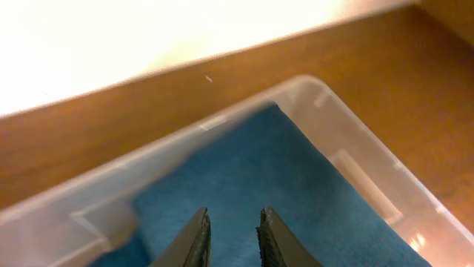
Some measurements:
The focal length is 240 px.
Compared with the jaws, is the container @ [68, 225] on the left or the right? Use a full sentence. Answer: To bring the tool in line with the container @ [68, 225], nudge it left.
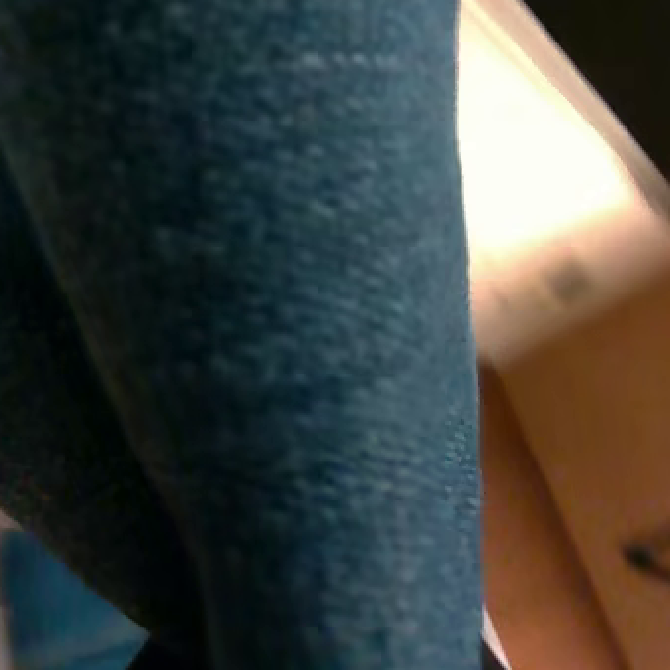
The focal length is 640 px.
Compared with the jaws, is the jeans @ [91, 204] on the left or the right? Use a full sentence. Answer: To bring the tool in line with the jeans @ [91, 204], nudge it left.
